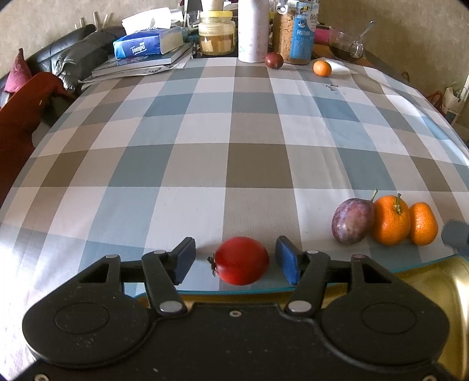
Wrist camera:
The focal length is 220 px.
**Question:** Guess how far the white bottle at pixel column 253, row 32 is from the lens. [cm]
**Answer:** About 34.8 centimetres.

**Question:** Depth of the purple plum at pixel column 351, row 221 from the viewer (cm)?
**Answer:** About 14.6 centimetres.

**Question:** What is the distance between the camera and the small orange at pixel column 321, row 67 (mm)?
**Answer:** About 354 millimetres.

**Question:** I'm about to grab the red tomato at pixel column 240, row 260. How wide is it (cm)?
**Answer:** About 3.5 centimetres.

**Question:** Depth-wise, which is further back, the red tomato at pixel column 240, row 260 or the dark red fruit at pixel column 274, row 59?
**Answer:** The dark red fruit.

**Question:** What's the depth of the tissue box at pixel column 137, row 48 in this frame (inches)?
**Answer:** About 16.0 inches.

